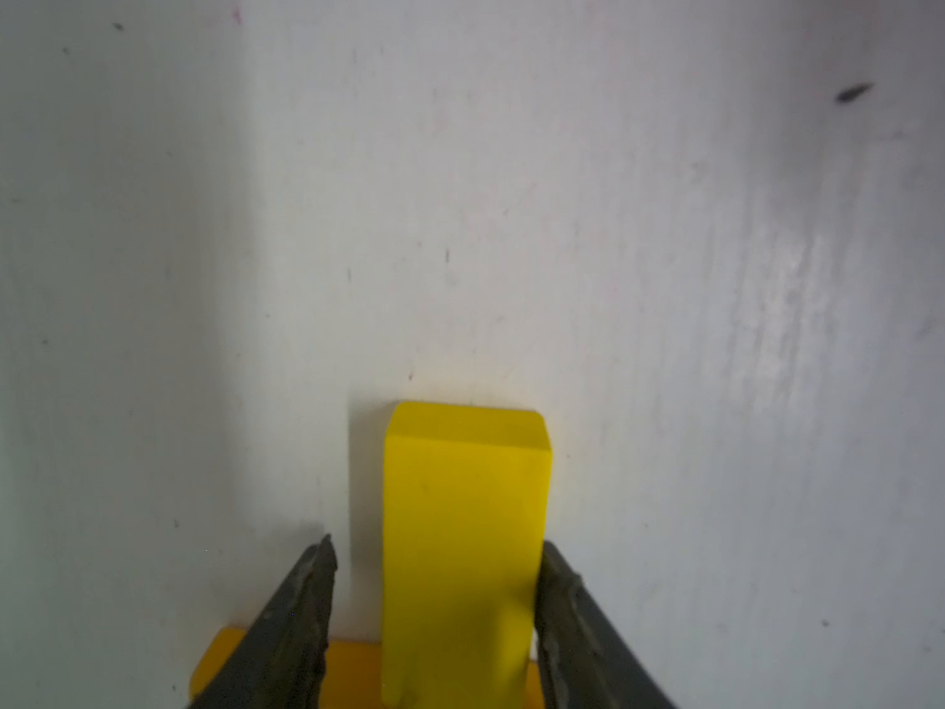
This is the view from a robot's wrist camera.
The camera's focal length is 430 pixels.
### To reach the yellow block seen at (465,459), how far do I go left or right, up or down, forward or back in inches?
The end effector reaches the yellow block seen at (465,459) with its fingertips after moving 0.2 in right, 1.3 in up and 0.2 in back.

